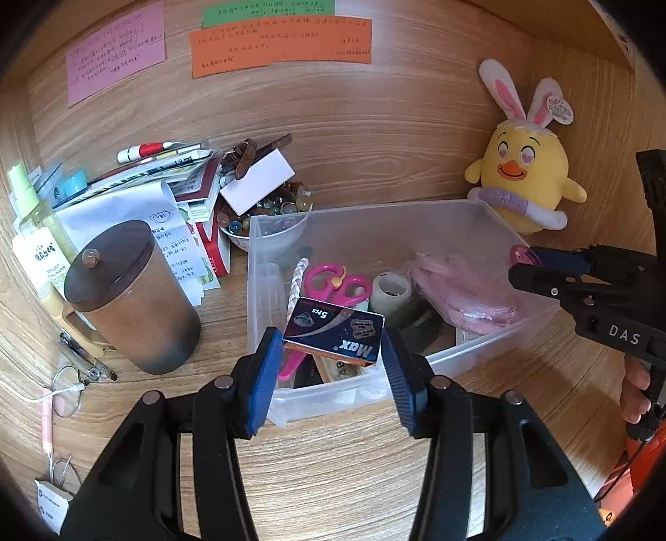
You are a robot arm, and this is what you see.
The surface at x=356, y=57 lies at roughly 22.7 cm from the camera.
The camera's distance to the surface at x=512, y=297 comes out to 16.4 cm.
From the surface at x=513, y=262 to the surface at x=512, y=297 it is 3.2 cm.
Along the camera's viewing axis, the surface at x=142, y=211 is 15.7 cm out.
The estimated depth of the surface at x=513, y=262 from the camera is 15.0 cm.
